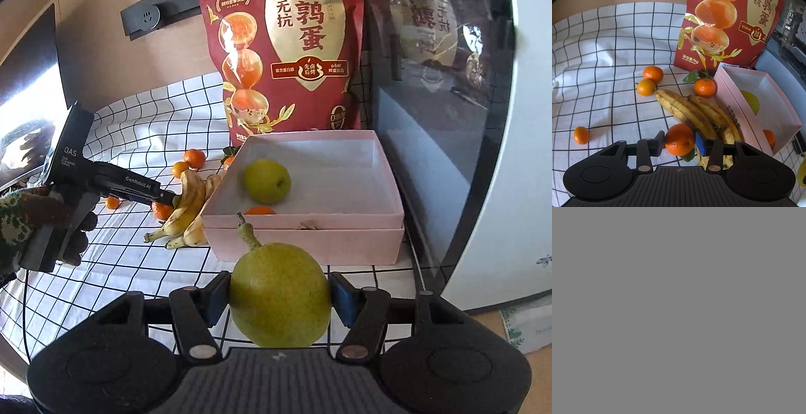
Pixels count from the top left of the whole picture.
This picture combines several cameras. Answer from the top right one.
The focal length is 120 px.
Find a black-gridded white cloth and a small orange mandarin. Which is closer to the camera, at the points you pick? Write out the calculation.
Black-gridded white cloth: at (599, 63), depth: about 20.4 cm
Small orange mandarin: at (679, 139), depth: about 13.0 cm
Comparison: 13.0 < 20.4
Closer to the camera: small orange mandarin
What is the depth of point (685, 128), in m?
0.140
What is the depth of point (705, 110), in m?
0.198
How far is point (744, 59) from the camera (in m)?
0.262
